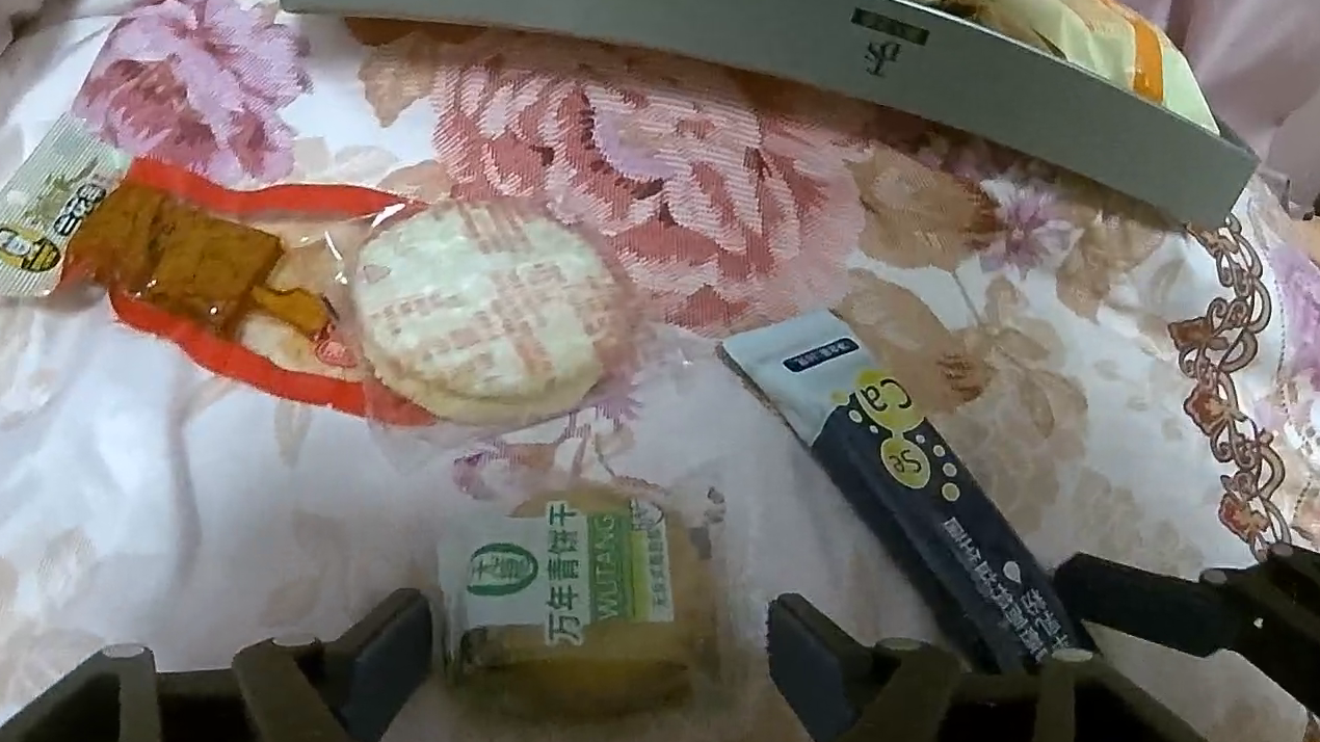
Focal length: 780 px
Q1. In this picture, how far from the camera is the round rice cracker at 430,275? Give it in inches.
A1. Its depth is about 7.8 inches.

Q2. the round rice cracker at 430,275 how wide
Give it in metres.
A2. My estimate is 0.072 metres.

